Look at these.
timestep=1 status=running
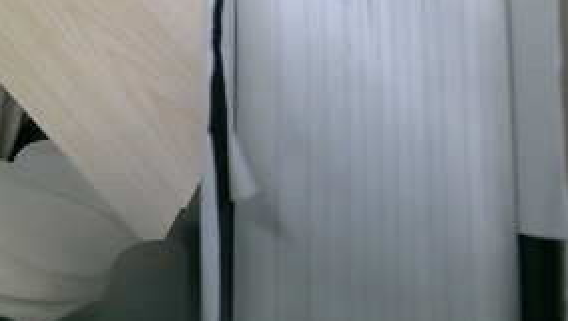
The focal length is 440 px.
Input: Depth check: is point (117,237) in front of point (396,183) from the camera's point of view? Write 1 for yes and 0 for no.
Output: 0
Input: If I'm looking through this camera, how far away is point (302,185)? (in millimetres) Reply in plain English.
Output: Approximately 67 mm.
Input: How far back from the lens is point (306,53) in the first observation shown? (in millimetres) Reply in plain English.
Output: Its depth is about 67 mm.
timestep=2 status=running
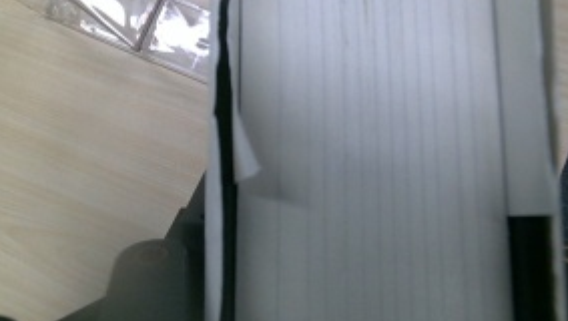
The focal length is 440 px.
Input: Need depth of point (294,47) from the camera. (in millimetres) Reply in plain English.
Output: Its depth is about 69 mm.
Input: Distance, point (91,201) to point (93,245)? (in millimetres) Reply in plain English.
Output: Best guess: 30 mm.
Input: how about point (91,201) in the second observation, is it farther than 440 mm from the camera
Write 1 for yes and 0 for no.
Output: 0
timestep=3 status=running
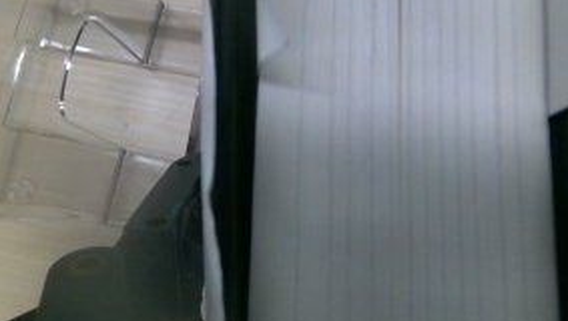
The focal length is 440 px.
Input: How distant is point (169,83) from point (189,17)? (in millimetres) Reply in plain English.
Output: 45 mm
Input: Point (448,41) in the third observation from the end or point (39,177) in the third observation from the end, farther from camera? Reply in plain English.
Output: I think point (39,177) in the third observation from the end.
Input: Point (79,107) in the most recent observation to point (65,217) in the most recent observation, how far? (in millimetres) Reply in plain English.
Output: Straight line: 69 mm.
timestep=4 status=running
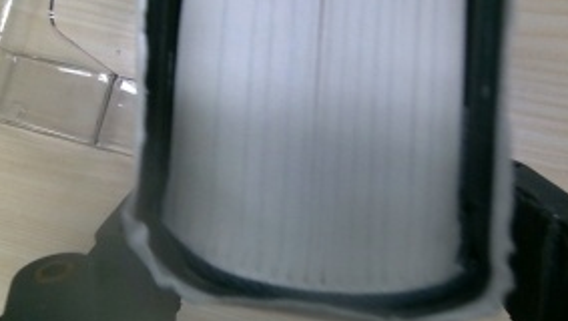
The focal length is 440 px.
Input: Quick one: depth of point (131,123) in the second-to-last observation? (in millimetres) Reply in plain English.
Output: Close to 272 mm.
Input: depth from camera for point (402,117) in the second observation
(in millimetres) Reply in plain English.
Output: Depth: 68 mm.
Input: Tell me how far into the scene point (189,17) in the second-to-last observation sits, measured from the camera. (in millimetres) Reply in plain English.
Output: Looks like 278 mm.
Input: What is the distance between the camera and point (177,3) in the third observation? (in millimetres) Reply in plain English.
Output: 280 mm from the camera.
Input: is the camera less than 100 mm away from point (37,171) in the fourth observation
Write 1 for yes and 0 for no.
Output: 0
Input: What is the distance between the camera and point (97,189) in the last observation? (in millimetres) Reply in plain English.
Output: About 270 mm.
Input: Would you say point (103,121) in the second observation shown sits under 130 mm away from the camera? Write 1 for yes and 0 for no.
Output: 0
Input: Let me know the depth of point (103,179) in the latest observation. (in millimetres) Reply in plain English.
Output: Roughly 270 mm from the viewpoint.
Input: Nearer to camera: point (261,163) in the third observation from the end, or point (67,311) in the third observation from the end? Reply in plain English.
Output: Looks like point (261,163) in the third observation from the end.
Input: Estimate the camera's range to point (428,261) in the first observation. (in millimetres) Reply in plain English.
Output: About 65 mm from the camera.
